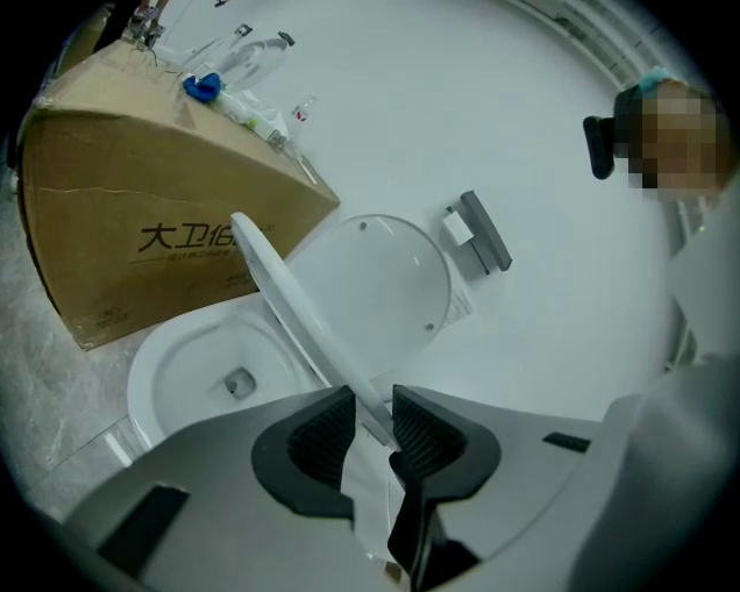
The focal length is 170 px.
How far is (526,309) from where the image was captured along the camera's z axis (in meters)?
0.56

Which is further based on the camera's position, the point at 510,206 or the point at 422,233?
the point at 510,206

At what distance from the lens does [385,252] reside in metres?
0.38

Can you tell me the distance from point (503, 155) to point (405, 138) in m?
0.37

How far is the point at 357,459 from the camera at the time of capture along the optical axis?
565mm

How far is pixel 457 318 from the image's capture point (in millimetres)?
404

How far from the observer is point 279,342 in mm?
404

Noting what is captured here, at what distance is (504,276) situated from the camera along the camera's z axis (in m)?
0.56

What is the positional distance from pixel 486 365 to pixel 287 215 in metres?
0.98

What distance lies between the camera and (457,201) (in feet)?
1.79

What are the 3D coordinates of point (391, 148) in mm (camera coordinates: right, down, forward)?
(81, -562, 550)

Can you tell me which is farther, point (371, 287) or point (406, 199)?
point (406, 199)

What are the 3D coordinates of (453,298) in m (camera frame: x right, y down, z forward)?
(0.193, 0.005, 0.385)

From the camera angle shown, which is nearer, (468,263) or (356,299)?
(356,299)

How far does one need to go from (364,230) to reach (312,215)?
0.34 m

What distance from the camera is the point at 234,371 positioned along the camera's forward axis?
0.42m

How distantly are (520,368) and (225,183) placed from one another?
3.875 feet

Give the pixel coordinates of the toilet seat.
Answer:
(301, 311)
